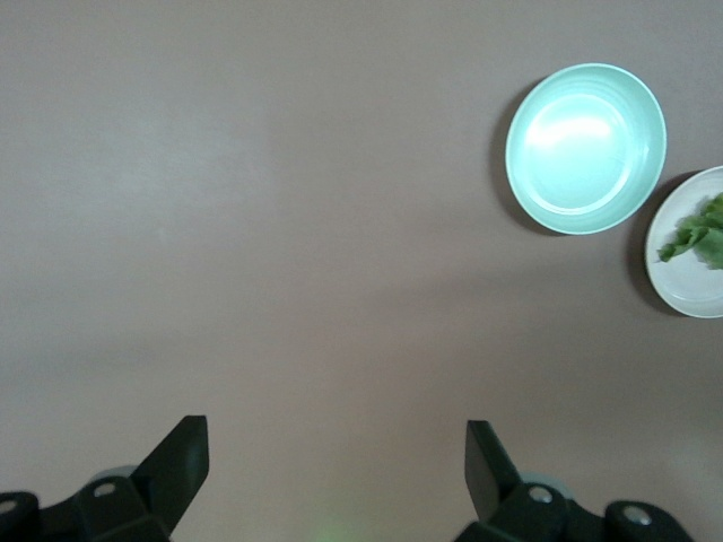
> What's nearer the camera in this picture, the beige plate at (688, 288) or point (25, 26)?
point (25, 26)
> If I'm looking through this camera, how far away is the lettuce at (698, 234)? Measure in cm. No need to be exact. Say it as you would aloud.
fifty-five centimetres
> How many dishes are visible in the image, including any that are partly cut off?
Two
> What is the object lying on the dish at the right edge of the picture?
It is a piece of green leafy vegetable resembling lettuce.
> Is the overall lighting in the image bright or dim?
Somewhat dim
